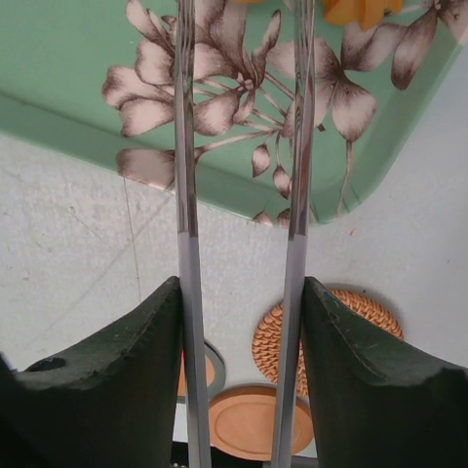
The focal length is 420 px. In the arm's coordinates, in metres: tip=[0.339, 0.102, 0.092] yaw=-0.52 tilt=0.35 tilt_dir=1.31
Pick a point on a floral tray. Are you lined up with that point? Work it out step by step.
Floral tray: pixel (8, 62)
Going straight down, the gripper lands at: (256, 191)
Gap right in the picture ≈ -0.117 m
Gap up in the picture ≈ 0.061 m
Picture right, in the arm's axes = (cos(yaw), sin(yaw)) = (cos(-0.52), sin(-0.52)) = (0.868, -0.497)
Picture up, in the arm's axes = (-sin(yaw), cos(yaw)) = (0.497, 0.868)
Move = gap right × picture right + gap up × picture up = -0.117 × (0.868, -0.497) + 0.061 × (0.497, 0.868) = (-0.071, 0.111) m
Goal = tip + move = (0.339, 0.102) + (-0.071, 0.111) = (0.268, 0.213) m
Distance to move = √((-0.071)² + 0.111²) = 0.132 m
Lined up (within 0.02 m)? 0.132 ≥ 0.02, so no
